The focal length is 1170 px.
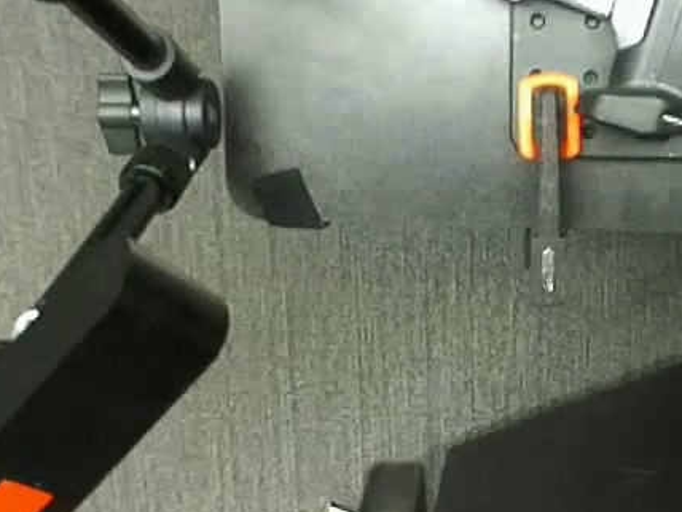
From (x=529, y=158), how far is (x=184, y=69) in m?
0.174

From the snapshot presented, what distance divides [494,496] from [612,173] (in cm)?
58.2

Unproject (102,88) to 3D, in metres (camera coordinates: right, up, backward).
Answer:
(-0.112, 0.079, -0.609)

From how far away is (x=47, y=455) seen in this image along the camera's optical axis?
34.1 cm

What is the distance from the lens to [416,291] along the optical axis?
1.432 meters

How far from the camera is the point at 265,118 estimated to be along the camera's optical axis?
0.651 meters

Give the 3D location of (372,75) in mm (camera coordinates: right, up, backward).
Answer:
(18, 94, -634)

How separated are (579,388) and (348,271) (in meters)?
0.316

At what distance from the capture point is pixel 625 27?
0.573 metres

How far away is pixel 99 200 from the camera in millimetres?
1467

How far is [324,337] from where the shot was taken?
1468 millimetres

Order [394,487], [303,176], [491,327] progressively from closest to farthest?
[394,487] → [303,176] → [491,327]

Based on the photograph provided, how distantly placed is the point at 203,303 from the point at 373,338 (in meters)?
1.121

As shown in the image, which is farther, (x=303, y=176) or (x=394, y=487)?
(x=303, y=176)

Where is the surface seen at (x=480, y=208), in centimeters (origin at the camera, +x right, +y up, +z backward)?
(7.6, 2.6, -63.6)

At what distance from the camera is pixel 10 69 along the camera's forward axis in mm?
1458

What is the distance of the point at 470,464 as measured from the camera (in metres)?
1.279

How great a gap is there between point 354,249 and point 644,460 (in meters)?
0.504

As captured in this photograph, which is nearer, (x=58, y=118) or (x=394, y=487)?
(x=394, y=487)

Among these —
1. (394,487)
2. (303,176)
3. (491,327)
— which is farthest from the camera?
(491,327)

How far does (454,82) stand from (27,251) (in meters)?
0.979

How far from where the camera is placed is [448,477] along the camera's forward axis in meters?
1.267
